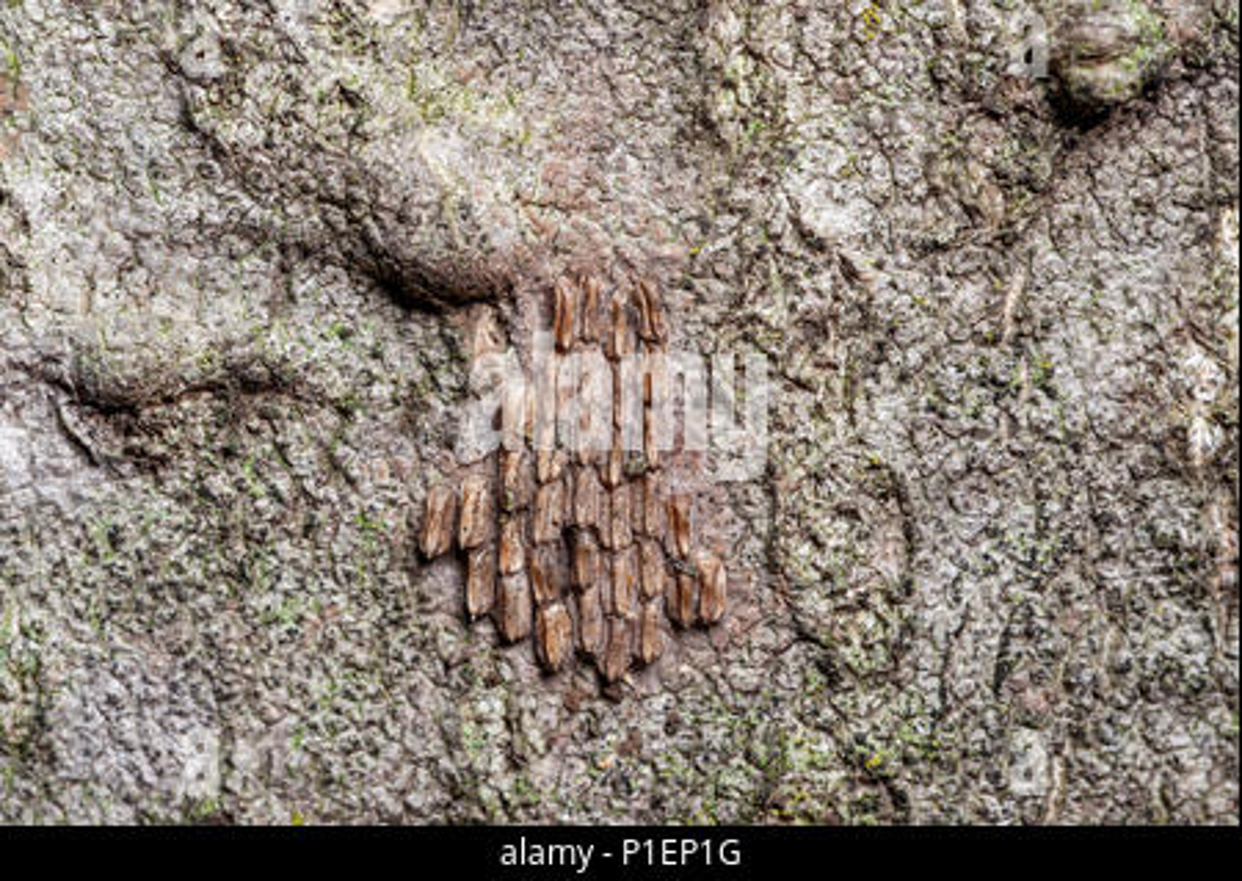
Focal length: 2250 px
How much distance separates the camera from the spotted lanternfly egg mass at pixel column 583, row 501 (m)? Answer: 0.154
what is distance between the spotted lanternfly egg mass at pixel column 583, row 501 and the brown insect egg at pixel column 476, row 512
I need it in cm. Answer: 0.7
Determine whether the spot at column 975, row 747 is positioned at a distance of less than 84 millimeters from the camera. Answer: no
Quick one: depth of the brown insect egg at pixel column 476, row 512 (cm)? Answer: 15.5
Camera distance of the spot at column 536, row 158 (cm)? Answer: 15.5
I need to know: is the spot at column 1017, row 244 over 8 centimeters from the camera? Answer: yes
